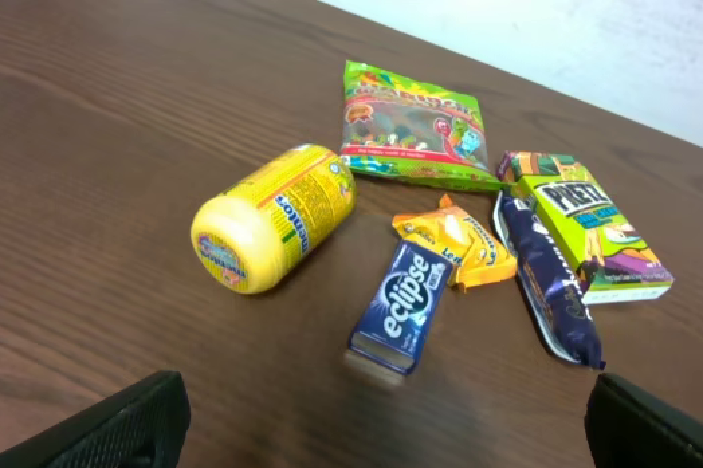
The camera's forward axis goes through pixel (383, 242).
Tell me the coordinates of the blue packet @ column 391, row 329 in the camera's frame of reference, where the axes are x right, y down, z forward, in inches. (0.1, 1.9, 9.3)
